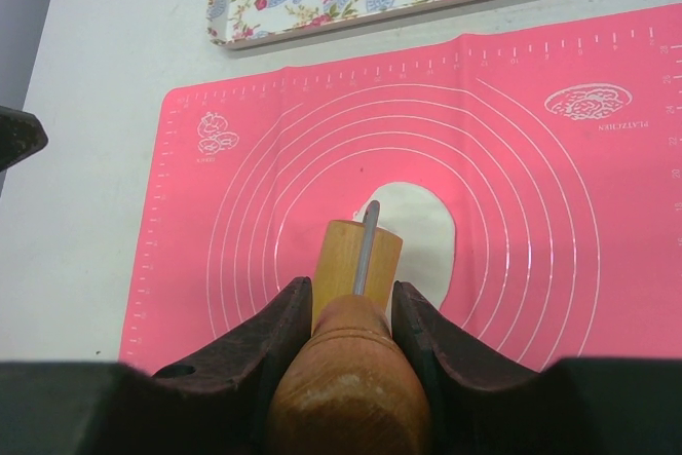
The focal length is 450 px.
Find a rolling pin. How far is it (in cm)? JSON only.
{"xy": [346, 429], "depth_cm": 7.3}
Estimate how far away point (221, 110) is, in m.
0.368
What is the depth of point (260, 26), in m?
0.370
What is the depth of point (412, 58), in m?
0.316
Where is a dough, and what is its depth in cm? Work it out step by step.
Location: (413, 212)
Opposite edges: (381, 187), (449, 282)
Size in the image = sqrt((449 - 381)**2 + (282 - 187)**2) = 117 px
True size ~ 7.7 cm
Depth = focal length * true size / size in the image = 450 * 7.7 / 117 = 29.6 cm
